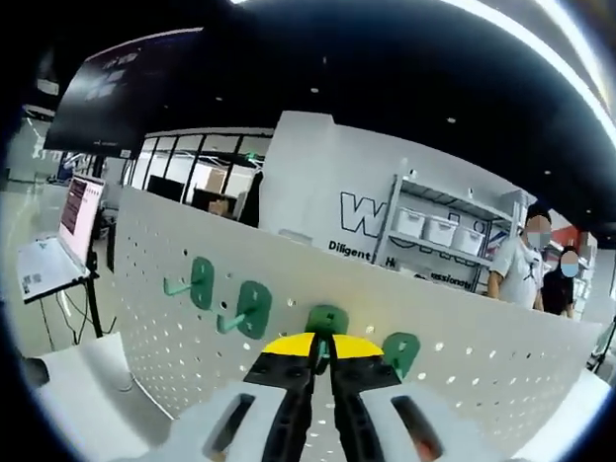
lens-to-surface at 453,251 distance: 5 ft
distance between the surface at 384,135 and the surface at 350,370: 10 ft
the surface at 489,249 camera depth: 6 ft
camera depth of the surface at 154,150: 13 ft
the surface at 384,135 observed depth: 8 ft
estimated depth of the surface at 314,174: 9 ft
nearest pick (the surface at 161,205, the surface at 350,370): The surface at 350,370
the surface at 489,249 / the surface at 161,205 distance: 10 ft
